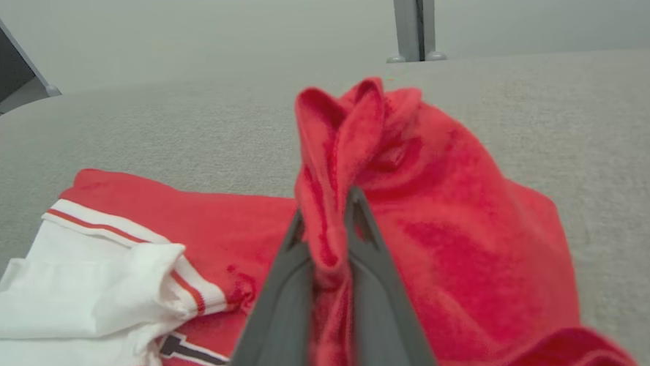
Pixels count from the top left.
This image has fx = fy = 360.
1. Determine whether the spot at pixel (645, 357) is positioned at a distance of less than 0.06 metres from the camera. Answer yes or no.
No
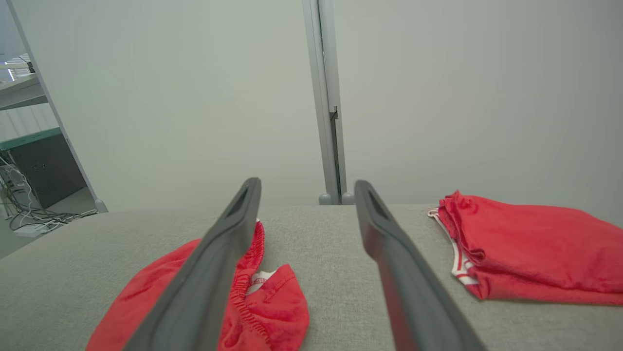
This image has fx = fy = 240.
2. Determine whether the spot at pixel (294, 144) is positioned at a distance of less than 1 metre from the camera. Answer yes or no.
Yes
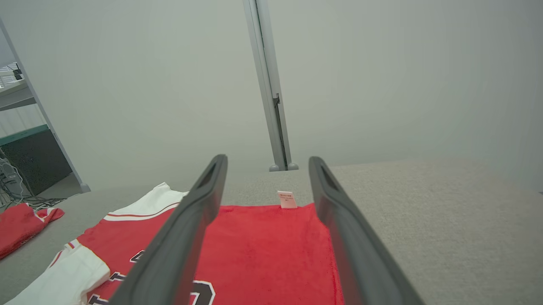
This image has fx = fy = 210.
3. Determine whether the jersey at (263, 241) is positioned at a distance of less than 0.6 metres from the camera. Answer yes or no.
Yes
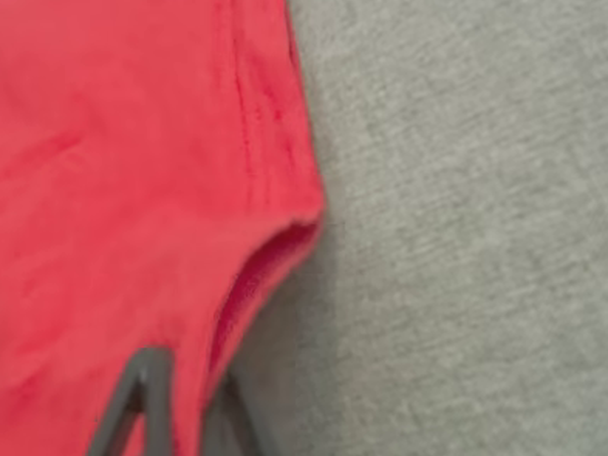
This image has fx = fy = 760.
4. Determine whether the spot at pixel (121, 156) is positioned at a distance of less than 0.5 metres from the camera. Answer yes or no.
Yes
